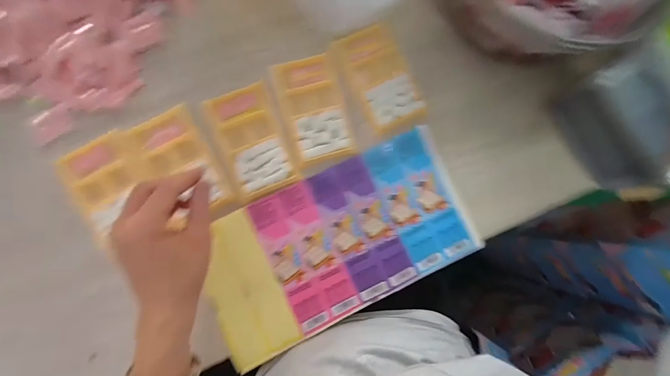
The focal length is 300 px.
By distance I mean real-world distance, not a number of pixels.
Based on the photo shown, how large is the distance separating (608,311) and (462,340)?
464 mm

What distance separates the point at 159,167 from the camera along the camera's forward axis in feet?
1.200

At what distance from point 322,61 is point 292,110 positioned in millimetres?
74

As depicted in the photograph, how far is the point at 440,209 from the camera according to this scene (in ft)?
1.260

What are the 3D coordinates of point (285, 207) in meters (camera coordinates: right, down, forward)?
(-0.062, 0.024, 0.373)

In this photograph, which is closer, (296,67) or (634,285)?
(296,67)

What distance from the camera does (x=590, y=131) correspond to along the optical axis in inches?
14.74

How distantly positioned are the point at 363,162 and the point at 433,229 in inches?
4.88

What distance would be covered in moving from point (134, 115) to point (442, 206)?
0.408 m

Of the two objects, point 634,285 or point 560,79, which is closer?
point 560,79

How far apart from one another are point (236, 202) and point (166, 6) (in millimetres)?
273

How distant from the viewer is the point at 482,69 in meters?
0.417

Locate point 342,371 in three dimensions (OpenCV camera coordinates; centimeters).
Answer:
(0.8, 19.7, 32.1)

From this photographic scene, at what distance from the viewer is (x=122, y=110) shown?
37.2 centimetres

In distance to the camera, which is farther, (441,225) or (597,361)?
(597,361)

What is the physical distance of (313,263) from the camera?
1.216 feet

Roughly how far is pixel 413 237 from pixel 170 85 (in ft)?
1.233

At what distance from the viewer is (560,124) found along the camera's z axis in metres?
0.404

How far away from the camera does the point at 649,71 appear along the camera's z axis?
1.187ft

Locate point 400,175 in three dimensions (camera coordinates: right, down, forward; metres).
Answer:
(0.085, -0.017, 0.388)

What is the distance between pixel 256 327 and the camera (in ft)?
1.180
